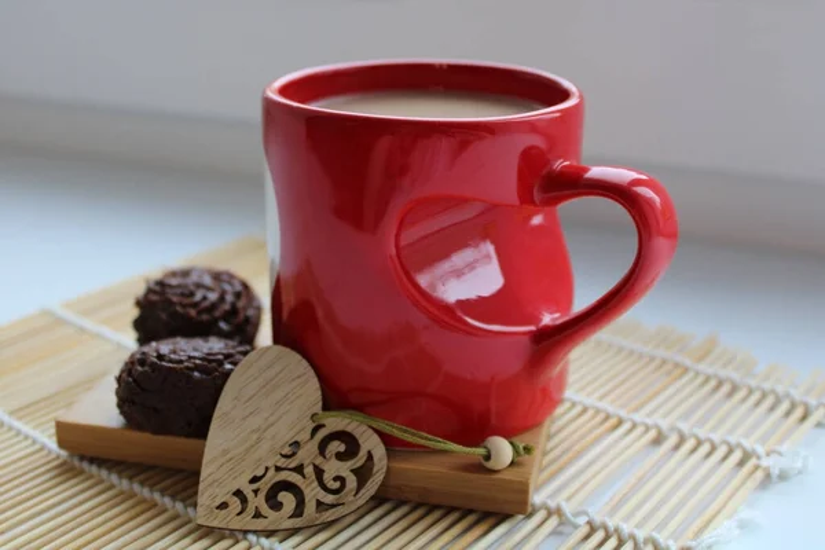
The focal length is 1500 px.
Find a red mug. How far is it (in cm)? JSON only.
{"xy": [440, 246], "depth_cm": 38.0}
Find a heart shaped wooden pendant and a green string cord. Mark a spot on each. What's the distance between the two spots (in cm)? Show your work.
Heart shaped wooden pendant: at (282, 451), depth ≈ 38.3 cm
Green string cord: at (420, 436), depth ≈ 38.6 cm
Difference across the image ≈ 3.5 cm
Depth difference = 38.6 − 38.3 = 0.3 cm
Distance = √(difference across the image² + depth difference²) = √(3.5² + 0.3²) = 3.5 cm
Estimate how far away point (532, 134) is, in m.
0.371
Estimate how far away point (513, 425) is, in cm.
39.8
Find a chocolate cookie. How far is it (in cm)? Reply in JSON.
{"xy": [176, 384], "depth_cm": 39.2}
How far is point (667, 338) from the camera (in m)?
0.480
